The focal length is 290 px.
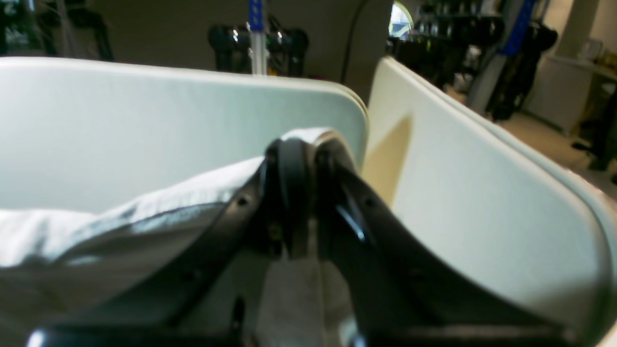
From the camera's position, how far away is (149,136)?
444 millimetres

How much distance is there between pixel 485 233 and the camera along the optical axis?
277 mm

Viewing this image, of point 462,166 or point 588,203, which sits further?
point 462,166

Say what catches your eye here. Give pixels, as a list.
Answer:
- t-shirt (77, 235)

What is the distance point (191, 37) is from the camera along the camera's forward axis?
1.292 metres

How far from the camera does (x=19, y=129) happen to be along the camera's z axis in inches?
17.95

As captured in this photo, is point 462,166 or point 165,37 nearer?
point 462,166

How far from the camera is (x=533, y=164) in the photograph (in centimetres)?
23.3

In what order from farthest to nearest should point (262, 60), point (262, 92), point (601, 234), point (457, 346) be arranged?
point (262, 60) → point (262, 92) → point (601, 234) → point (457, 346)

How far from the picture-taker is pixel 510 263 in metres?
0.248

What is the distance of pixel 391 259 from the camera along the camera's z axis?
62mm

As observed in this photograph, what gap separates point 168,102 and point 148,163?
0.115 meters

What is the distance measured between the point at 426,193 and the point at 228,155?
0.297 meters

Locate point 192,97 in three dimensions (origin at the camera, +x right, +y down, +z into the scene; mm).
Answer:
(-166, -108, 411)

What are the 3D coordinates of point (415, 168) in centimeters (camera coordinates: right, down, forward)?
(15.9, -0.7, 42.5)

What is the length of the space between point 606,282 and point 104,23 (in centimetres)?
168.0

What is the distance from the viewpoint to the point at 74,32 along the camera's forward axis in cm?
124.9

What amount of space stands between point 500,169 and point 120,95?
48.9 centimetres
